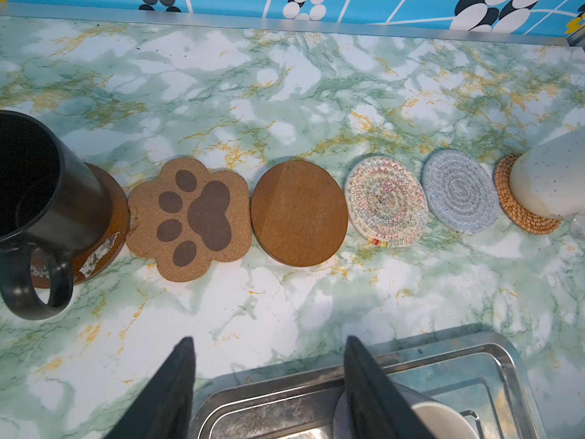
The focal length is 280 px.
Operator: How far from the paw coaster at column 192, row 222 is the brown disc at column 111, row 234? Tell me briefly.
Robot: 2.9 inches
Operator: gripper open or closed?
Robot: The gripper is open.
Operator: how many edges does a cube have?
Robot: 12 edges
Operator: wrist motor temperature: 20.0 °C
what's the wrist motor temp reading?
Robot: The wrist motor temperature reads 20.0 °C.
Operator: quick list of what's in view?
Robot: Black mug, white cup, coasters, metal tray, cup in the tray, marbled surface, gripper fingers
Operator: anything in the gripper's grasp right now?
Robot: No, it doesn't appear to be holding anything.
